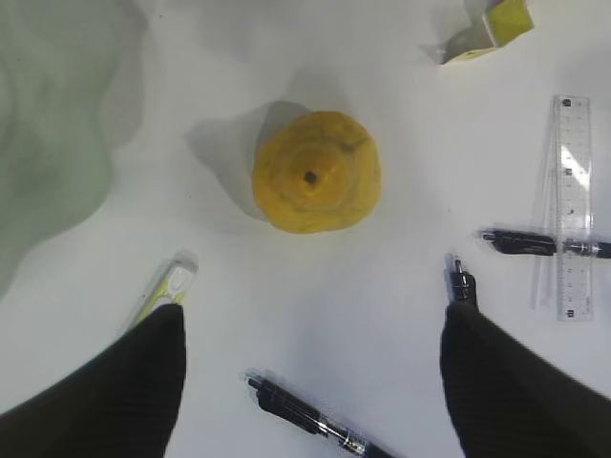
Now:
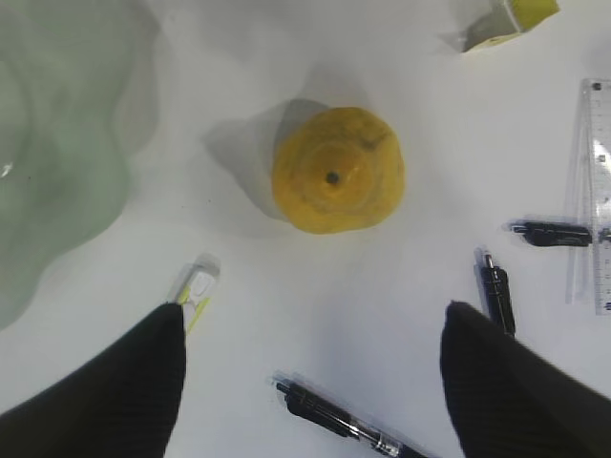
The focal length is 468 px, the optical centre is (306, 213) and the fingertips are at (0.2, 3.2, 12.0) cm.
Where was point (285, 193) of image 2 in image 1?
[265, 192]
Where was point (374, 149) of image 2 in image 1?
[353, 152]
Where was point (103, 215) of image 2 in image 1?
[83, 207]
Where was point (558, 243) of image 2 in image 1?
[525, 252]
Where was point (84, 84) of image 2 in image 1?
[72, 78]
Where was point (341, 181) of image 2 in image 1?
[319, 181]
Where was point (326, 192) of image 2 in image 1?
[304, 191]
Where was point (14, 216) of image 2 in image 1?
out of view
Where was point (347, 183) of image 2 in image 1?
[325, 183]
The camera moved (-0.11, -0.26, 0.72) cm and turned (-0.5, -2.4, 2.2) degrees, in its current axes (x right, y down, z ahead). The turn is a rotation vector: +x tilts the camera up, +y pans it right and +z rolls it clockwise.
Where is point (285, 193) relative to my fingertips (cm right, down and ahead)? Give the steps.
In image 1: (265, 192)
Lens distortion: small
With the camera's turn undone = (265, 192) rotated by (0.5, 2.4, -2.2) degrees = (284, 189)
Parallax in y = 189 − 193 = -4 px, too small to triangulate
Depth by eye ≈ 24.0 cm
Right of the camera = (x − centre x) × depth / focal length = (285 − 306) × 24.0 / 468 = -1.1 cm
Down from the camera = (y − centre y) × depth / focal length = (193 − 213) × 24.0 / 468 = -1.0 cm
Offset = (right, down, depth) − fingertips = (-1.1, -1.0, 24.0) − (0.2, 3.2, 12.0) = (-1.3, -4.2, 12.0) cm
Is that point where the fingertips would close? no
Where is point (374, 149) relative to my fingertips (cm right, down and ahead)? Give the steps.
In image 1: (353, 152)
Lens distortion: small
With the camera's turn undone = (353, 152) rotated by (0.5, 2.4, -2.2) degrees = (370, 145)
Parallax in x = 370 − 374 = -4 px, too small to triangulate
Depth by eye ≈ 22.8 cm
Right of the camera = (x − centre x) × depth / focal length = (374 − 306) × 22.8 / 468 = 3.3 cm
Down from the camera = (y − centre y) × depth / focal length = (149 − 213) × 22.8 / 468 = -3.1 cm
Offset = (right, down, depth) − fingertips = (3.3, -3.1, 22.8) − (0.2, 3.2, 12.0) = (3.1, -6.3, 10.8) cm
Is that point where the fingertips would close? no
